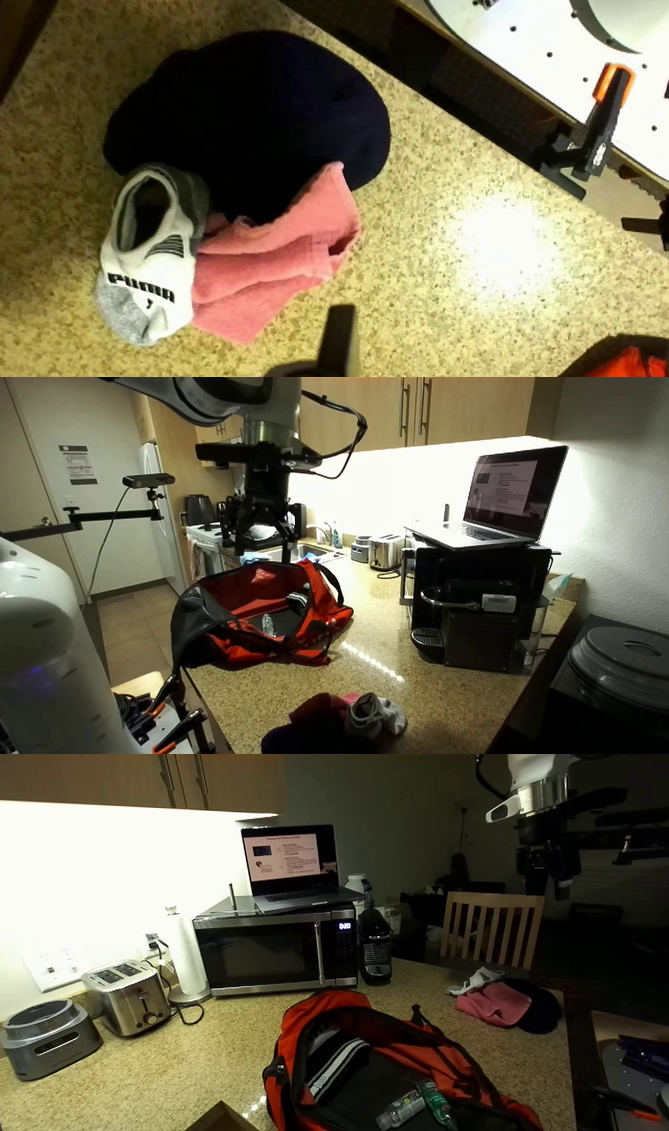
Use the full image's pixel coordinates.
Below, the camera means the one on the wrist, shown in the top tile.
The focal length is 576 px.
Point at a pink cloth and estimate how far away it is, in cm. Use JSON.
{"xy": [271, 267], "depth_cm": 46.9}
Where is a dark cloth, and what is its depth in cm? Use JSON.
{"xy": [248, 117], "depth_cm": 41.7}
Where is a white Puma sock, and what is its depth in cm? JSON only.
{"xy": [150, 259], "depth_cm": 42.3}
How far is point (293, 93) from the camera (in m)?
0.418
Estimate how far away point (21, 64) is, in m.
0.495
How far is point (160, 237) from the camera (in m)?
0.408
